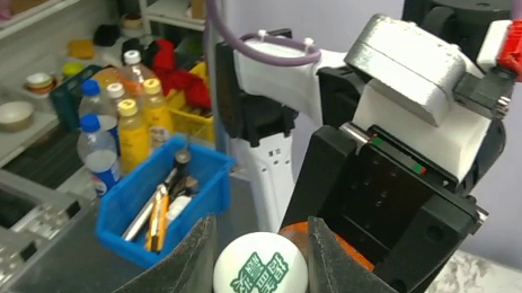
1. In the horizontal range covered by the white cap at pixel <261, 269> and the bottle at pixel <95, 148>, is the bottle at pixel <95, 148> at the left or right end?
Left
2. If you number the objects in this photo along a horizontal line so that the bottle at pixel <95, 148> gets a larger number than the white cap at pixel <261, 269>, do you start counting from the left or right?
Right
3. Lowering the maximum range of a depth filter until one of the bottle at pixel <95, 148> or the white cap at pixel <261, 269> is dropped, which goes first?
The bottle
